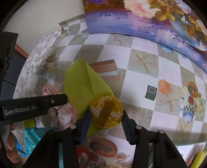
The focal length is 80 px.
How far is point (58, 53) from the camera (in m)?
0.209
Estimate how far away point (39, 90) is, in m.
0.182
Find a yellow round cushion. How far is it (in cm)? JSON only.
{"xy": [106, 111], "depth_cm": 10.8}
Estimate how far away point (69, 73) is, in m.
0.160
